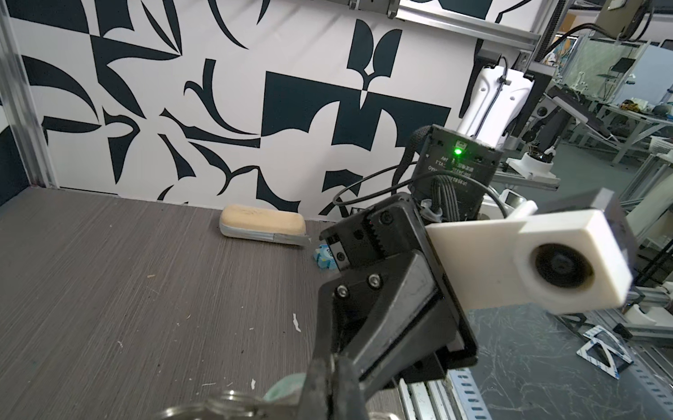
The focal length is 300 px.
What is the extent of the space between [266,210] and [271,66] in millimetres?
280

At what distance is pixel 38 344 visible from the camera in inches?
14.98

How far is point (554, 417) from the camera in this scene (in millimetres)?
458

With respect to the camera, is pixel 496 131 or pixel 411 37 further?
pixel 411 37

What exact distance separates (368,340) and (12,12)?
2.642ft

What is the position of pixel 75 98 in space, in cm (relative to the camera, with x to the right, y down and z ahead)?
(-53.5, -21.3, 59.6)

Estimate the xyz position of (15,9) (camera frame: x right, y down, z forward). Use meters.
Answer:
(-0.571, -0.332, 0.513)

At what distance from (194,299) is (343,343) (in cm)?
41.5

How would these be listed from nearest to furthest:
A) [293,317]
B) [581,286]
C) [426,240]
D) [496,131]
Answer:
1. [581,286]
2. [426,240]
3. [496,131]
4. [293,317]

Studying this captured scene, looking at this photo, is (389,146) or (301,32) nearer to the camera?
(301,32)

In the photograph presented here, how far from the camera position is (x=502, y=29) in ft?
2.00

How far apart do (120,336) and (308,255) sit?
335 mm

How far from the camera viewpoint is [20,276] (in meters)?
0.45

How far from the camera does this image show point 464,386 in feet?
1.54

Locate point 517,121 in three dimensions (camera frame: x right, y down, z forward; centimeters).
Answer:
(23.0, -10.6, 39.2)

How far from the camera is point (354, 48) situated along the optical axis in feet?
2.01

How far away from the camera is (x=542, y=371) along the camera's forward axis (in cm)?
52.2

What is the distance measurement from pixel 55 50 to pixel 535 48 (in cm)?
94.6

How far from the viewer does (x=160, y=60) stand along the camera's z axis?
1.907 feet

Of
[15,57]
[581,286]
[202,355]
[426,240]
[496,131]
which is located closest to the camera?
[581,286]

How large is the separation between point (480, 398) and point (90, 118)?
87.4 cm

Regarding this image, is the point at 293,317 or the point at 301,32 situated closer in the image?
the point at 293,317

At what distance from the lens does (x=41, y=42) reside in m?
0.54
